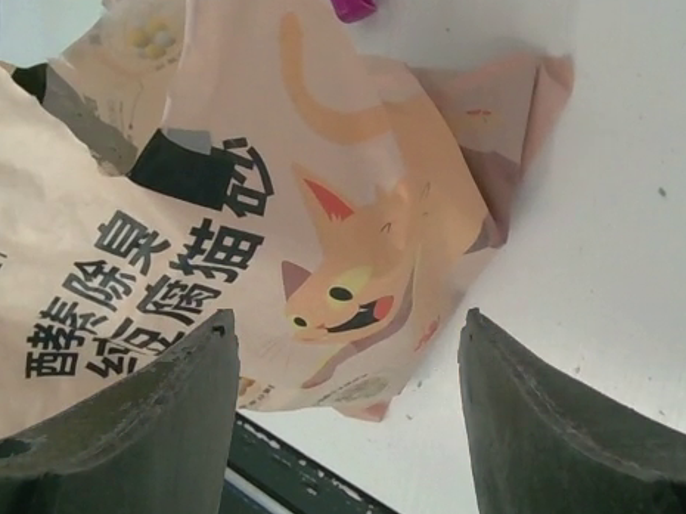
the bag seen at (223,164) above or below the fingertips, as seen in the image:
Above.
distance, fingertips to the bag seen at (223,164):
8.9 cm.
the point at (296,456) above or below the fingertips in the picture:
Below.
